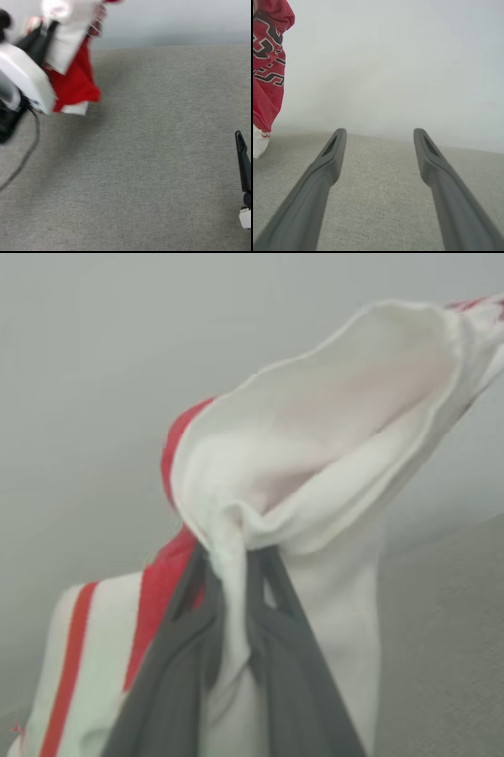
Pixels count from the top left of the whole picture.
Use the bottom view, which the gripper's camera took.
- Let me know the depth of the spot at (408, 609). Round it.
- 44 centimeters
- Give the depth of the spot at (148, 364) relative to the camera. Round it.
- 39 centimeters
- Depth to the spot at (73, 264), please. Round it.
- 34 centimeters
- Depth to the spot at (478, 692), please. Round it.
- 35 centimeters
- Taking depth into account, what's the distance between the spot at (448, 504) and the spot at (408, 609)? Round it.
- 26 centimeters
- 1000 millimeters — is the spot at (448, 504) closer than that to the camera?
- Yes
